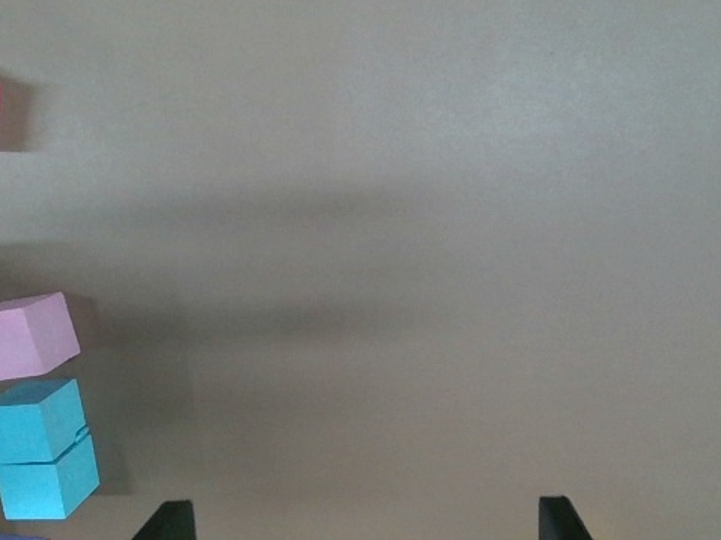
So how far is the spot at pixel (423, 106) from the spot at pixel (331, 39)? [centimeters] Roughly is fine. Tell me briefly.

Close to 10 centimetres.

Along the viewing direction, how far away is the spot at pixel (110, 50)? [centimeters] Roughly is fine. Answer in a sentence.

The depth is 53 centimetres.

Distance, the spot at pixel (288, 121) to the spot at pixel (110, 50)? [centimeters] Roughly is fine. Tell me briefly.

Roughly 17 centimetres in a straight line.

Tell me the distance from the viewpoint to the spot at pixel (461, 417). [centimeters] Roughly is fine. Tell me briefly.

Maybe 57 centimetres.

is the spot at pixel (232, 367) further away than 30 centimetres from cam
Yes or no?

Yes

